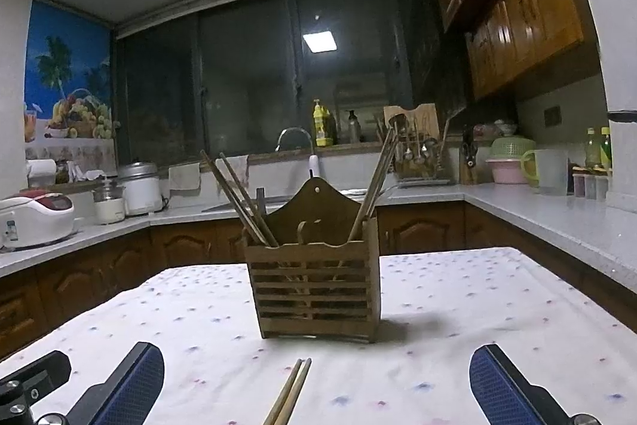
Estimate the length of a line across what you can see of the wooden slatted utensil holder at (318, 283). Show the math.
Real size ≈ 19.0 cm
Edges: (310, 179), (313, 335)
Size in pixels = √((313 − 310)² + (335 − 179)²) = 156 px
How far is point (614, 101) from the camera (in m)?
0.67
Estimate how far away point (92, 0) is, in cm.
172.0
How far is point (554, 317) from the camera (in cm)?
36.5
